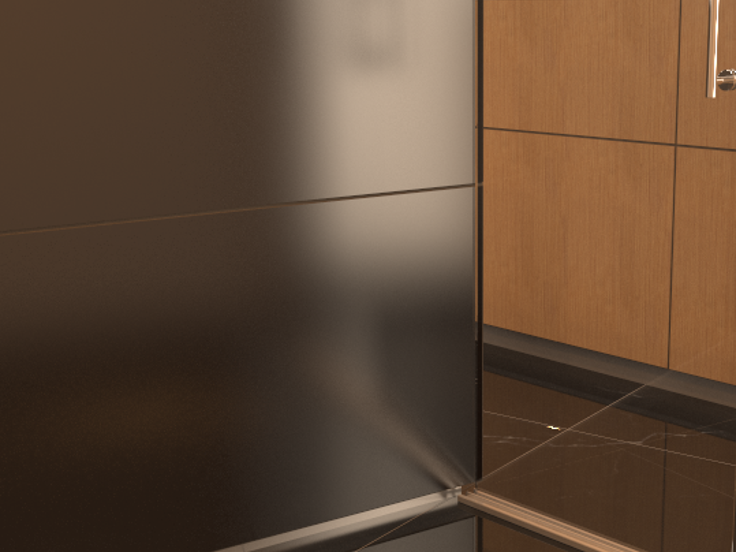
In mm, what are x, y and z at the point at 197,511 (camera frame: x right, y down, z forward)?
(-430, 596, 3102)

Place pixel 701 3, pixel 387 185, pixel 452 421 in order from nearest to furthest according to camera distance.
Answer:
pixel 701 3 < pixel 387 185 < pixel 452 421

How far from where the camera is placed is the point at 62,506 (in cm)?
292

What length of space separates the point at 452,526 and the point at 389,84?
123 centimetres

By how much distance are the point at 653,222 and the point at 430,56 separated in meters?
0.76

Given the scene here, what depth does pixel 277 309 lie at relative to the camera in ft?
10.2

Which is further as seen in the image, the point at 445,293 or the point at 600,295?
the point at 445,293

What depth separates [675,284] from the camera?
2886 millimetres

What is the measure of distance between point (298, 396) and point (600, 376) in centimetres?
79

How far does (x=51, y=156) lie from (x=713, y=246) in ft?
5.01

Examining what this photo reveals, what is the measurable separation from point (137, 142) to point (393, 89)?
0.71 meters

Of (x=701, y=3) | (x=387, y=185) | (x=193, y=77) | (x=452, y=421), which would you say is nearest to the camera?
(x=701, y=3)

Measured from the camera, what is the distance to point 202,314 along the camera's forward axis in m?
3.01

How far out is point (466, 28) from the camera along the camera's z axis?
10.7 feet

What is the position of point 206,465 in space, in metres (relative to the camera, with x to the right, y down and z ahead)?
(-0.40, 0.48, 3.09)

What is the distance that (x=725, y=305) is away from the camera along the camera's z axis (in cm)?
279

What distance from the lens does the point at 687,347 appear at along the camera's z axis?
9.47 ft

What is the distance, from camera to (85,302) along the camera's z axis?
2860 mm

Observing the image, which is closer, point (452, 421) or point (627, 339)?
point (627, 339)

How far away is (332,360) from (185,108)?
78cm

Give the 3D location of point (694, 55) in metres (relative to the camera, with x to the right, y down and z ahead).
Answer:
(0.75, -0.51, 2.75)

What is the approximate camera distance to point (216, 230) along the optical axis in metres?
2.99
